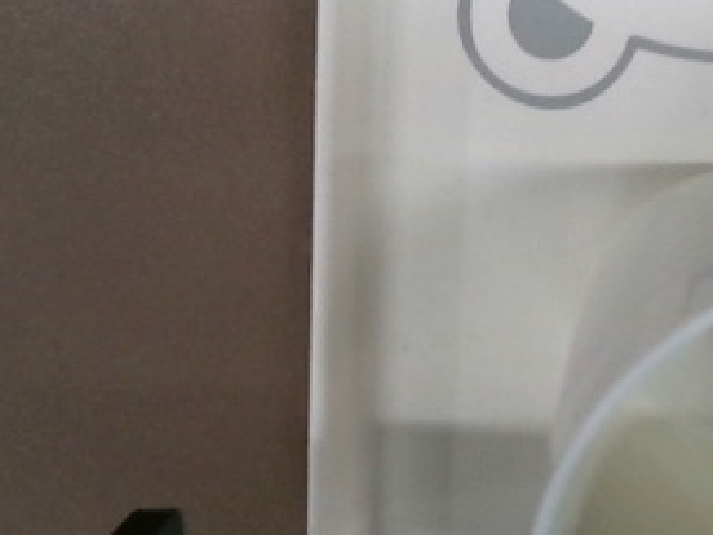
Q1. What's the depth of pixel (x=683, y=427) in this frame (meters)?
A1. About 0.183 meters from the camera.

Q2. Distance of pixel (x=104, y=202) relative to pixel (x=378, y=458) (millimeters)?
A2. The distance is about 70 millimeters.

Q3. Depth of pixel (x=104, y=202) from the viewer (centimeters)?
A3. Roughly 19.8 centimeters.

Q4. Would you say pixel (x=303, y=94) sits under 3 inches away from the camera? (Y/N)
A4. N

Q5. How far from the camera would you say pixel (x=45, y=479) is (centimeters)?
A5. It's 21.3 centimeters away.

